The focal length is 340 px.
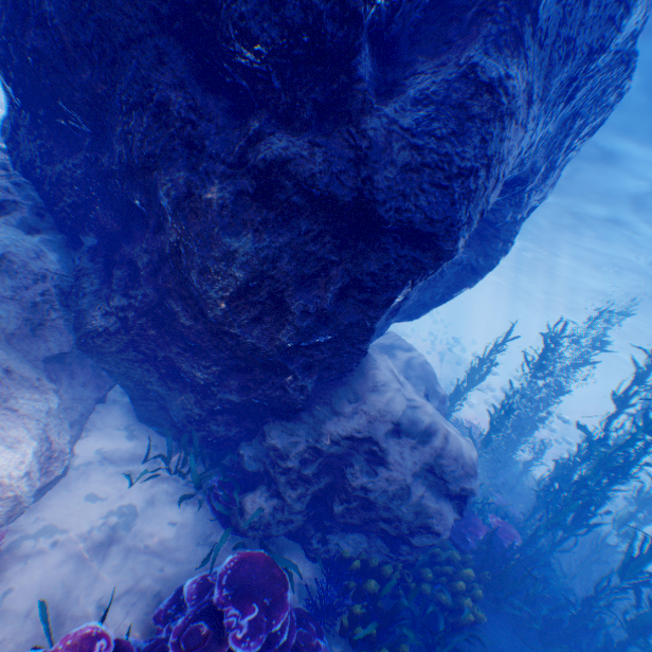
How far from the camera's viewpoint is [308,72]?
3.20 meters

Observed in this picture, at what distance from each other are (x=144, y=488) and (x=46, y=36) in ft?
17.9

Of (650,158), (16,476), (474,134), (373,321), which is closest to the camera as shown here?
(16,476)

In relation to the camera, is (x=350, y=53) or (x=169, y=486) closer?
(x=350, y=53)

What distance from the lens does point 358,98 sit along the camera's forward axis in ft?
10.7

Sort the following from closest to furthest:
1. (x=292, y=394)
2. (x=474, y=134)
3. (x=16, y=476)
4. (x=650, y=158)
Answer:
(x=16, y=476) < (x=474, y=134) < (x=292, y=394) < (x=650, y=158)

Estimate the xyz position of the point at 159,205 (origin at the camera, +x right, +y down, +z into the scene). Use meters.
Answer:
(-1.95, -1.40, 4.00)

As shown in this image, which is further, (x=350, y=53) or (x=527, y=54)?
(x=527, y=54)

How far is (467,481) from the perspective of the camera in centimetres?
559

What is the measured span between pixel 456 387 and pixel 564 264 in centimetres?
1888

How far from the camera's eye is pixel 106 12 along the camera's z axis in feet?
10.5

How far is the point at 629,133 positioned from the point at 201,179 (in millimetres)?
14158

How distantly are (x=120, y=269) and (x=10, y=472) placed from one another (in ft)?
9.32

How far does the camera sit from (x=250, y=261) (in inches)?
144

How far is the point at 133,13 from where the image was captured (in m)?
3.18

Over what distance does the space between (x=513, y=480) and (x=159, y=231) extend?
543 inches

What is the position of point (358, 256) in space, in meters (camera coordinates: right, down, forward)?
(0.38, -0.80, 3.94)

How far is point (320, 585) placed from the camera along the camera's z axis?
4942 mm

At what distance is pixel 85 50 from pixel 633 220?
19662 millimetres

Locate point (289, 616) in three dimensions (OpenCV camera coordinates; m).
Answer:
(-0.42, 3.37, 3.89)

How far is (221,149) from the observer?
364cm

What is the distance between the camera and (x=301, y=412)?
527 centimetres

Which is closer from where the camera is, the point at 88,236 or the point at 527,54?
the point at 527,54
